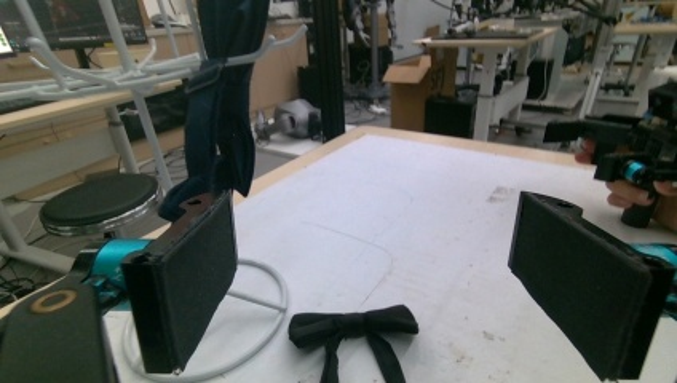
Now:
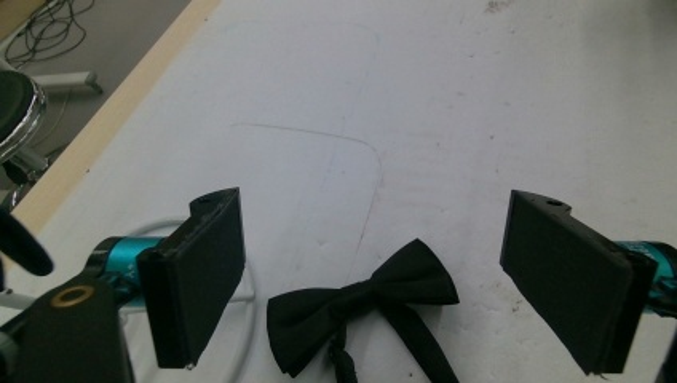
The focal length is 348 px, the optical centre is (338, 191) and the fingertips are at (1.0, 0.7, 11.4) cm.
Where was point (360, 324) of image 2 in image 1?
[350, 343]
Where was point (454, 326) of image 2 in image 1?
[413, 361]
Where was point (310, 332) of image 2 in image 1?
[317, 328]
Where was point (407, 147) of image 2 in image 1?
[413, 258]
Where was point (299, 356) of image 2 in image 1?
[306, 338]
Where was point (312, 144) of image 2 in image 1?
[350, 243]
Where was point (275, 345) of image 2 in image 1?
[292, 333]
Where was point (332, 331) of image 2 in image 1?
[332, 331]
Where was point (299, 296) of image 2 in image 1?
[315, 313]
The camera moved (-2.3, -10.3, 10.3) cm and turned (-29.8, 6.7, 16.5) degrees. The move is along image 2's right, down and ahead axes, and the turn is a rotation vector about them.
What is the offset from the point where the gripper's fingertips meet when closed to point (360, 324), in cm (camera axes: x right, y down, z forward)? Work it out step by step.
Match in image 1: (350, 343)
Lens distortion: small
Without the rotation = (350, 343) rotated by (29.8, -6.7, -16.5) degrees = (324, 152)
Shift in y = 152 − 324 = -172 px
Pixels from centre = 152 − 191 = -39 px
Depth = (focal length × move down − pixels from centre × move ahead) / shift = (348 × (-10.3) − (-39) × 10.3) / (-172) = (-3584.4 − (-401.7)) / (-172) = -3182.7 / (-172) = 18.5 cm
Right of the camera = (x − centre x) × depth / focal length = (360 − 338) × 18.5 / 348 = 1.2 cm
Down from the camera = (y − centre y) × depth / focal length = (324 − 191) × 18.5 / 348 = 7.1 cm
Offset = (right, down, depth) − fingertips = (1.2, 7.1, 18.5) − (1.0, 0.7, 11.4) = (0.2, 6.4, 7.1) cm
Between the fingers? no
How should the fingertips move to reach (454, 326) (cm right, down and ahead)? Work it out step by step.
Match in image 1: (413, 361)
Lens distortion: small
Without the rotation = (413, 361) rotated by (29.8, -6.7, -16.5) degrees = (382, 150)
Shift in y = 150 − 326 = -176 px
Pixels from centre = 150 − 191 = -41 px
Depth = (focal length × move down − pixels from centre × move ahead) / shift = (348 × (-10.3) − (-41) × 10.3) / (-176) = (-3584.4 − (-422.3)) / (-176) = -3162.1 / (-176) = 18.0 cm
Right of the camera = (x − centre x) × depth / focal length = (454 − 338) × 18.0 / 348 = 6.0 cm
Down from the camera = (y − centre y) × depth / focal length = (326 − 191) × 18.0 / 348 = 7.0 cm
Offset = (right, down, depth) − fingertips = (6.0, 7.0, 18.0) − (1.0, 0.7, 11.4) = (5.0, 6.3, 6.6) cm
Between the fingers? no
